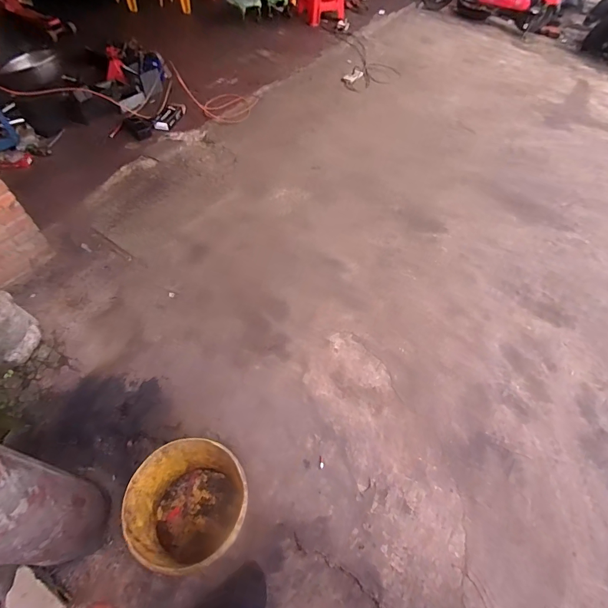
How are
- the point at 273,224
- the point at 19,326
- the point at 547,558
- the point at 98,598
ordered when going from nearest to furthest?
the point at 98,598 → the point at 547,558 → the point at 19,326 → the point at 273,224

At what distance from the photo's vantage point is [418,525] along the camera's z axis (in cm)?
135.1

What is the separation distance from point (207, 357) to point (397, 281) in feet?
3.428

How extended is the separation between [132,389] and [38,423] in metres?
0.363

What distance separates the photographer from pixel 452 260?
2034 mm

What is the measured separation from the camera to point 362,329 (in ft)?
5.820

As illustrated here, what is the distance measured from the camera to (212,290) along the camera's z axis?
1910mm

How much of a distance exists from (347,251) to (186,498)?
148.7cm

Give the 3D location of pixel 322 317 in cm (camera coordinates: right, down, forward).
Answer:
(9.3, 6.9, 182.5)

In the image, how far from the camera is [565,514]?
1.424 metres

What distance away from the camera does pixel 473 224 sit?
2.274 metres

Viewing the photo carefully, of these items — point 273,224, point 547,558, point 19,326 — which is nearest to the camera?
point 547,558

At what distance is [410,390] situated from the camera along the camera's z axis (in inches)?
62.27

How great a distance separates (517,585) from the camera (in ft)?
4.228

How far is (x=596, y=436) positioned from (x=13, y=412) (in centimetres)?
248.4

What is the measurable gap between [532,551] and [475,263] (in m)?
1.436

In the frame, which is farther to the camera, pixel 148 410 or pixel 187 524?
pixel 148 410

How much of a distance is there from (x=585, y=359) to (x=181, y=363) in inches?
78.11

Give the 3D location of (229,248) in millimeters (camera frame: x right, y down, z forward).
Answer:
(-428, -320, 2092)

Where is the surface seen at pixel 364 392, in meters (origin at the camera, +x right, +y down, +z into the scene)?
(0.265, 0.390, 1.600)

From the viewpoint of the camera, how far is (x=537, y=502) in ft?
4.713

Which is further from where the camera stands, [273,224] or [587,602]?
[273,224]
